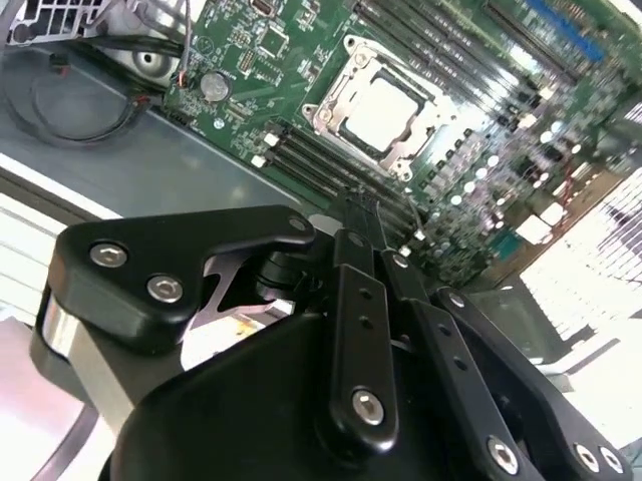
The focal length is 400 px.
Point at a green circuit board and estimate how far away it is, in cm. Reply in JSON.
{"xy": [520, 67], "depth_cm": 27.5}
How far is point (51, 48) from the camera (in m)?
0.262
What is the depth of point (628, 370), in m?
0.226
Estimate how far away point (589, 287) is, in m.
0.257
